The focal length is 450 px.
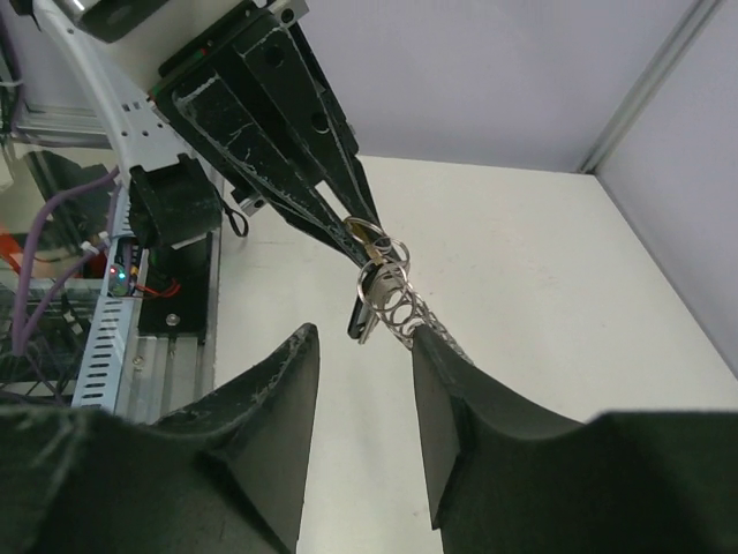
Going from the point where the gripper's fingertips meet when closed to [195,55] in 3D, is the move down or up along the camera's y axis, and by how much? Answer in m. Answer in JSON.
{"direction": "up", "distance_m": 0.109}

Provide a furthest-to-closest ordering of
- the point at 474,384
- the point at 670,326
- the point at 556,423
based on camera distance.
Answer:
the point at 670,326
the point at 474,384
the point at 556,423

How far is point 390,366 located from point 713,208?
1.863 ft

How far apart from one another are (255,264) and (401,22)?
416mm

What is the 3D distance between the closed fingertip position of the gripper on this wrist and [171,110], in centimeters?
12.5

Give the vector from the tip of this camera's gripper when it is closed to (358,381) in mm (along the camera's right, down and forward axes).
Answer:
(-13, 95, 350)

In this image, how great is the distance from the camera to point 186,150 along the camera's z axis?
1.470ft

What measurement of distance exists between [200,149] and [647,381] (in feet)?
2.024

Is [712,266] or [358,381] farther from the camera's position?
[712,266]

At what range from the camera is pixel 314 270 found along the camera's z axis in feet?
1.921

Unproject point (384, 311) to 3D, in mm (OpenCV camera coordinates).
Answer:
(6, 14, 198)

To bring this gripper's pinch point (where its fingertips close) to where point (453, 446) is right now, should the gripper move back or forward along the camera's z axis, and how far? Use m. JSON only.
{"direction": "back", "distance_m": 0.072}

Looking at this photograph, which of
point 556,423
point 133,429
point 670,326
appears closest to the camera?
point 133,429

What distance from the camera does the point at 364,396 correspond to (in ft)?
1.608

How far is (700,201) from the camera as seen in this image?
699mm

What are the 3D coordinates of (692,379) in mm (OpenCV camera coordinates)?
(440, 136, 608)

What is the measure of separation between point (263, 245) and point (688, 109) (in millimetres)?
708

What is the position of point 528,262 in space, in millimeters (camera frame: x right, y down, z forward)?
(241, -27, 683)

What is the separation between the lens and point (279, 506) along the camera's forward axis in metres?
0.083

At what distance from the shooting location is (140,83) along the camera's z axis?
0.180m

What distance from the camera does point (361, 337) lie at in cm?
22.9

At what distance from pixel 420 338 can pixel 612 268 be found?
0.696 meters

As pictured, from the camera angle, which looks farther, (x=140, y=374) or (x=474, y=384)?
(x=140, y=374)

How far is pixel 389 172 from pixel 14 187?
0.617m

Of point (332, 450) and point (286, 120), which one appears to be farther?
point (332, 450)

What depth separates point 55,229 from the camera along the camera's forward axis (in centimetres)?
81.6

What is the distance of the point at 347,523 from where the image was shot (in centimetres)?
40.8
